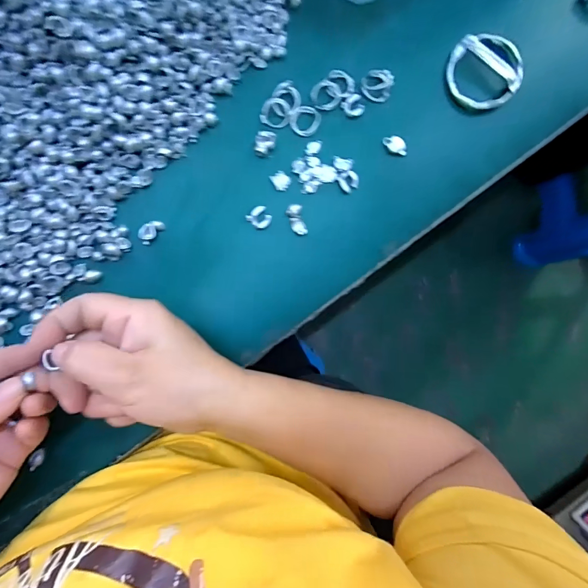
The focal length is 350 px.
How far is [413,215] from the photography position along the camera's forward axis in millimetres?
290

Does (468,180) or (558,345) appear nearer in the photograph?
(468,180)

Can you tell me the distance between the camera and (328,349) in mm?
1040

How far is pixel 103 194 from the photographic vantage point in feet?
0.852

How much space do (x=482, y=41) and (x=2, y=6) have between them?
35.1 cm

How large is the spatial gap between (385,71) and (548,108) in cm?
14.7

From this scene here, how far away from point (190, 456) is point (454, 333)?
0.935m

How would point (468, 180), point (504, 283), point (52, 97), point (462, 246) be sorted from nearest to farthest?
point (52, 97), point (468, 180), point (462, 246), point (504, 283)

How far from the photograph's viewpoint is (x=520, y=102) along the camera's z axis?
30.1 cm

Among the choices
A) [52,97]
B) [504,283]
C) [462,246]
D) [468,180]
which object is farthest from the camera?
[504,283]

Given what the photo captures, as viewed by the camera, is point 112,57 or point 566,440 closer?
point 112,57

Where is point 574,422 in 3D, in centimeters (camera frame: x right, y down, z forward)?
(81.2, 37.2, 102.6)

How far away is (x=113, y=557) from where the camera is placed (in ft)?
0.541

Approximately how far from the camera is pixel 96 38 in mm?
238

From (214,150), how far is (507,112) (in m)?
0.246

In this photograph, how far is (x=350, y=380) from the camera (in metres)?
1.039

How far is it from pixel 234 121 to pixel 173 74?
5.2 centimetres

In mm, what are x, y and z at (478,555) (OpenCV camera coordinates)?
(87, 123, 166)

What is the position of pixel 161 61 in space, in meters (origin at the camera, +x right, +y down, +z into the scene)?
(-0.095, -0.167, 0.254)

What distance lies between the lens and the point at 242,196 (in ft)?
0.912

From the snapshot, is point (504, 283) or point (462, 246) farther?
point (504, 283)

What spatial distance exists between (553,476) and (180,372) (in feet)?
3.852

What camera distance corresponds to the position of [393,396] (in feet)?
3.379
